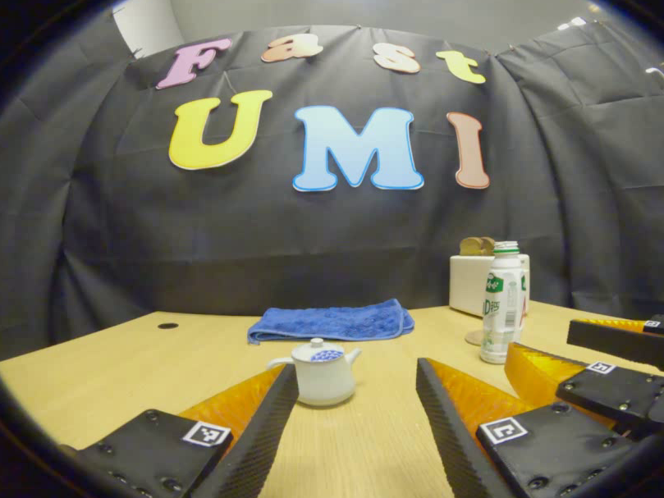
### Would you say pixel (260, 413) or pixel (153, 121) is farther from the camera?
pixel (153, 121)

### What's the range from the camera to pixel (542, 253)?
73.4 cm

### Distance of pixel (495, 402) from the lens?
7.2 cm

